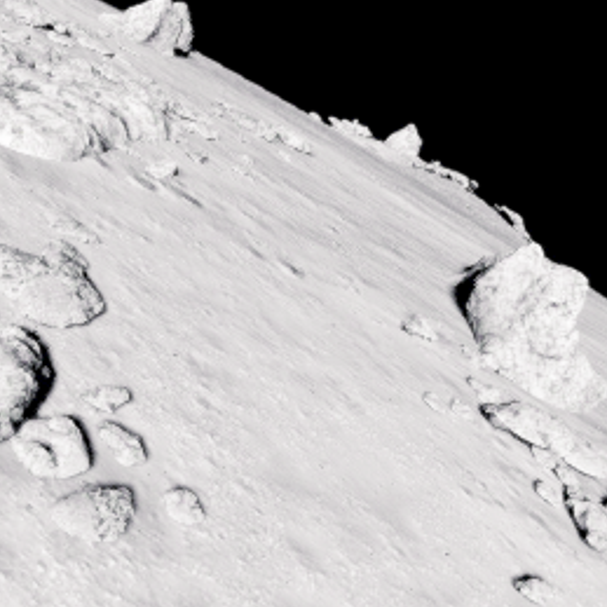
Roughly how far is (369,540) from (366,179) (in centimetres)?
2204

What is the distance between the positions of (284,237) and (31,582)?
12744 millimetres

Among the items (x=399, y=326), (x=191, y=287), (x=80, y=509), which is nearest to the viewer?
(x=80, y=509)

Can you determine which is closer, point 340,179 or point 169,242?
point 169,242

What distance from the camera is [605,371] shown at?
2302 cm

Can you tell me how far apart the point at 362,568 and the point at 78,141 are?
11129 millimetres

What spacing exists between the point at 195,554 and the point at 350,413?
509 cm

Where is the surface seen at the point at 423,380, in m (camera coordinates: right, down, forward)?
(2.29, 1.58, 15.94)

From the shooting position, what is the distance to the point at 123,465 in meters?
9.21

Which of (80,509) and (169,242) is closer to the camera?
(80,509)

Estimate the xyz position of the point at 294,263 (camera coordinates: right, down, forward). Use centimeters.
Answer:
(-32, -92, 1771)

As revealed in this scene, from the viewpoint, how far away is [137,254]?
14.0 m

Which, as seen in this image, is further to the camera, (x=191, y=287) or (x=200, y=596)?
(x=191, y=287)

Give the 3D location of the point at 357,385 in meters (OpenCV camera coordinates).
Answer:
(0.90, 1.52, 14.26)

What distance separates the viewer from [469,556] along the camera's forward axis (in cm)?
1178

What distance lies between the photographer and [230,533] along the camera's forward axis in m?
9.34

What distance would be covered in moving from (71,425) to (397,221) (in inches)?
750

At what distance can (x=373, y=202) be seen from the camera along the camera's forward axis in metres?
27.3

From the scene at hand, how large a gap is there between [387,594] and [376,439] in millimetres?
3315

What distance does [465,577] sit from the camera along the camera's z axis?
37.1ft

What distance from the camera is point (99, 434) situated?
9.25 m

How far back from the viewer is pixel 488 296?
1951cm

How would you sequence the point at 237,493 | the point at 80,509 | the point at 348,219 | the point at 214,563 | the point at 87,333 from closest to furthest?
the point at 80,509 < the point at 214,563 < the point at 237,493 < the point at 87,333 < the point at 348,219
